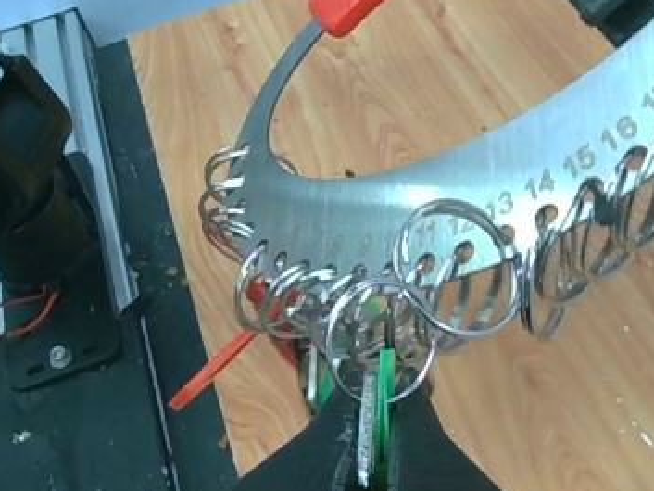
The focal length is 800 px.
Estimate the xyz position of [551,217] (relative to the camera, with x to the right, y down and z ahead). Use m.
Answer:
(0.036, -0.004, 0.123)

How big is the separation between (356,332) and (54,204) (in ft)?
1.36

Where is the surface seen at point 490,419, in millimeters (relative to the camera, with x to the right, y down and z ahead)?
(91, 97, 433)

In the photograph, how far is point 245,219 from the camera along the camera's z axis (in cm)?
18.0

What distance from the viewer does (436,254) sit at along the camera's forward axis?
0.433 ft

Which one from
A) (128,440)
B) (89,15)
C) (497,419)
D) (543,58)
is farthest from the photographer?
(89,15)

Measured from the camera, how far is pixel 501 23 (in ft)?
2.14

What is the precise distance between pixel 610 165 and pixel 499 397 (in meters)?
0.34

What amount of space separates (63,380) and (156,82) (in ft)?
0.93

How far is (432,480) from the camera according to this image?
0.09 meters

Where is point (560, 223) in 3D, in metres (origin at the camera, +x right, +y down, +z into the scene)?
(0.037, -0.003, 0.122)

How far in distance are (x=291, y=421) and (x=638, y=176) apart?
1.200 ft

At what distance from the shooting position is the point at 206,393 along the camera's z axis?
1.599 feet

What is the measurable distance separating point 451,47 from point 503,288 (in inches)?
21.38

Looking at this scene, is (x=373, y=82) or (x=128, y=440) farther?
(x=373, y=82)

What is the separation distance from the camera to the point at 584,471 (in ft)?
1.32

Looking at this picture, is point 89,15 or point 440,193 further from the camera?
point 89,15

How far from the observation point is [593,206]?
120 millimetres

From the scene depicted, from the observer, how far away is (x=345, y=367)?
0.14 metres

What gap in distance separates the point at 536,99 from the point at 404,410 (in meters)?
0.51

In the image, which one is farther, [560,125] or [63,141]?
[63,141]

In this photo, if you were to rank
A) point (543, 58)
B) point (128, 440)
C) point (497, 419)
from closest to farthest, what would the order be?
point (497, 419) → point (128, 440) → point (543, 58)

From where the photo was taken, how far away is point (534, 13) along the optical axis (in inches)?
25.61
